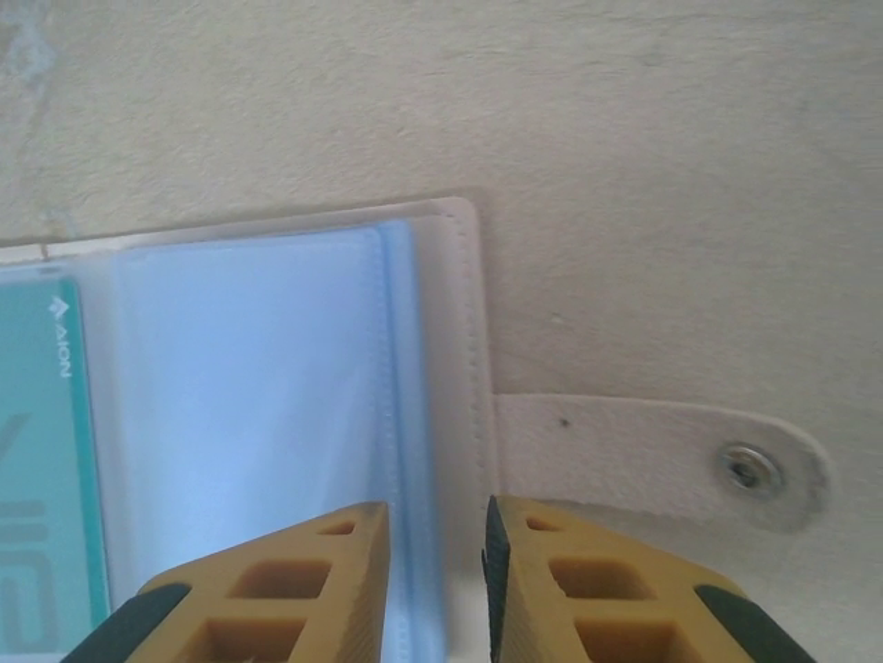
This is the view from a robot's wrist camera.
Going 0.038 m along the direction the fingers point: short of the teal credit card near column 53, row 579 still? no
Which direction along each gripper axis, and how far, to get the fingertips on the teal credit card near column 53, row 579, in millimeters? left by 93 / down by 39 / forward by 18
